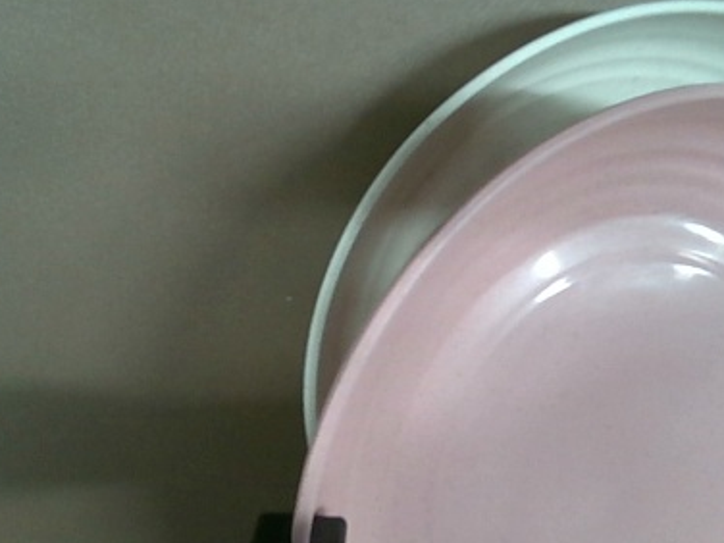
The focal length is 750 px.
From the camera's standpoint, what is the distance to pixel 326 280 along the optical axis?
0.209 metres

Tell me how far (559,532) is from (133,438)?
0.119 m

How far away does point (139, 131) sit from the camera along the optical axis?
189 millimetres

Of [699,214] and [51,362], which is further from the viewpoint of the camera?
[51,362]

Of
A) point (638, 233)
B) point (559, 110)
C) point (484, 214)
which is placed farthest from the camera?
point (559, 110)

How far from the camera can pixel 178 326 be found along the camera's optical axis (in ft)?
0.672

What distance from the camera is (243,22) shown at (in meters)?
0.187

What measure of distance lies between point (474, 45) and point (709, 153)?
0.242ft

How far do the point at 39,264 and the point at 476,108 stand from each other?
12.2cm

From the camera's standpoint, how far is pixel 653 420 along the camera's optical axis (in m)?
0.169

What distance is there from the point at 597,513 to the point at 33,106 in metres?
0.167

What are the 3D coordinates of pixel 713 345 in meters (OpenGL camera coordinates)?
(0.079, -0.017, -0.168)

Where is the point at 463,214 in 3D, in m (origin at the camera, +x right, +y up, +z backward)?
(0.017, 0.010, -0.129)

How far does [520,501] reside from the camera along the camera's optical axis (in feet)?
0.555

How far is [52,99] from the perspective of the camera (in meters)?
0.183

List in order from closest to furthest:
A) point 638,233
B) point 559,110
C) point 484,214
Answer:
point 484,214 < point 638,233 < point 559,110

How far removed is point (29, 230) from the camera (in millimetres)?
190

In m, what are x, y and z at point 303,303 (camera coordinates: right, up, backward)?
(-0.017, -0.009, -0.211)

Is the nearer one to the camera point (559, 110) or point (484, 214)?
point (484, 214)

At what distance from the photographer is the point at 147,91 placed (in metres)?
0.187

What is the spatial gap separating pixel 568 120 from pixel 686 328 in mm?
60

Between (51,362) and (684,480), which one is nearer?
(684,480)

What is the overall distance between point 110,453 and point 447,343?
114 mm
